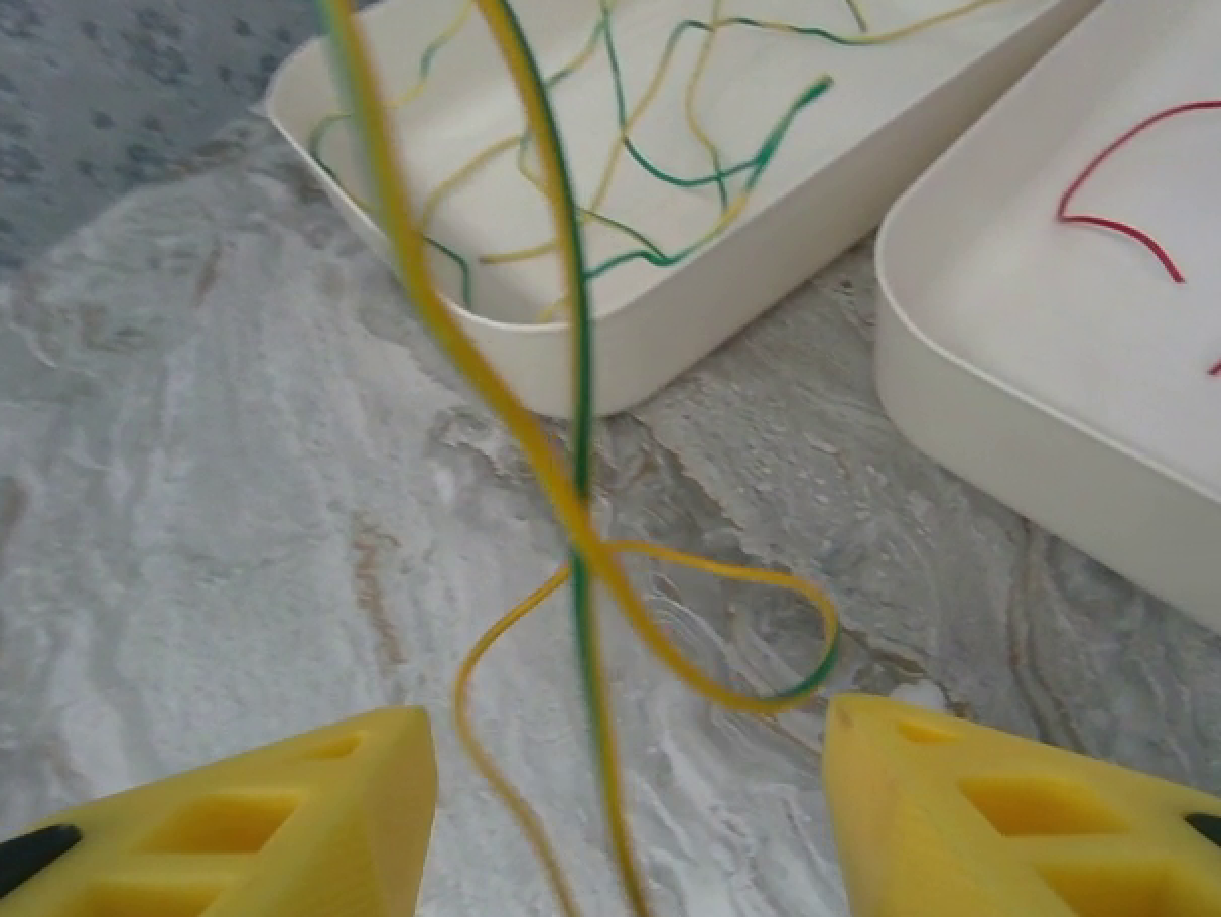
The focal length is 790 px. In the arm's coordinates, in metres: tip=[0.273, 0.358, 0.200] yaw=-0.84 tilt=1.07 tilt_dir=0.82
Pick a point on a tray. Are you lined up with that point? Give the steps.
Tray: pixel (1044, 357)
Where the gripper would land, going straight down: (724, 892)
Offset right in the image ~ 0.145 m
Offset up in the image ~ 0.183 m
Image right, in the arm's axes = (cos(yaw), sin(yaw)) = (cos(-0.84), sin(-0.84)) = (0.667, -0.745)
Image up, in the arm's axes = (-sin(yaw), cos(yaw)) = (0.745, 0.667)
Move = offset right * image right + offset up * image up = 0.145 * (0.667, -0.745) + 0.183 * (0.745, 0.667) = (0.233, 0.014) m
Goal = tip + move = (0.273, 0.358) + (0.233, 0.014) = (0.506, 0.372) m
Distance to move = sqrt(0.233**2 + 0.014**2) = 0.233 m
Lined up (within 0.02 m)? 0.233 >= 0.02, so no
